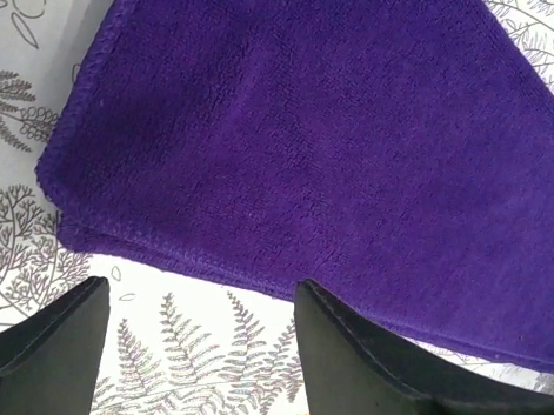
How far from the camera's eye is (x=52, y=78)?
0.136 meters

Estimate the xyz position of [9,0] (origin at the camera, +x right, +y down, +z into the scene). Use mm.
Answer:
(-68, -53, 122)

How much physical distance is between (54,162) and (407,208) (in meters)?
0.168

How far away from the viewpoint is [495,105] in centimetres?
26.0

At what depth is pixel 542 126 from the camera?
0.959 feet

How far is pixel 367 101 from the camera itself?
208 millimetres

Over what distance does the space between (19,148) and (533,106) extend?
251 millimetres

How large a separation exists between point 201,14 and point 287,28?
0.109 feet

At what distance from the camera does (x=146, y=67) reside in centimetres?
14.7

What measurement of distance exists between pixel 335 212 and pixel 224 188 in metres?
0.060

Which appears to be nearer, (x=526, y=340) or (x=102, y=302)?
(x=102, y=302)

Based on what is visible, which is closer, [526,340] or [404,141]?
[404,141]

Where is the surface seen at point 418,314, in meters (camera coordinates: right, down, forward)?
(0.079, 0.061, 0.300)

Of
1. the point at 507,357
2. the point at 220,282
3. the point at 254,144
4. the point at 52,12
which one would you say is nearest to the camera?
the point at 52,12

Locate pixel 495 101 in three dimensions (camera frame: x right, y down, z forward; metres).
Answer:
(0.103, -0.051, 0.259)

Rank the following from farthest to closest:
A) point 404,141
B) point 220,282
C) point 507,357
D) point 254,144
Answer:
point 507,357, point 404,141, point 220,282, point 254,144

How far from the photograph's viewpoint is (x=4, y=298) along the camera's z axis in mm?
153

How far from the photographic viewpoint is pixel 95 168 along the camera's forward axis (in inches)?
5.87

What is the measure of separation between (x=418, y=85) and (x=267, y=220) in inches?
3.41

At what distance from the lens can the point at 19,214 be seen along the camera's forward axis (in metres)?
0.146

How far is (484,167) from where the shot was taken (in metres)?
0.276

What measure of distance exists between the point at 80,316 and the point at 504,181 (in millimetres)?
250

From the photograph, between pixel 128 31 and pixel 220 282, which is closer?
pixel 128 31
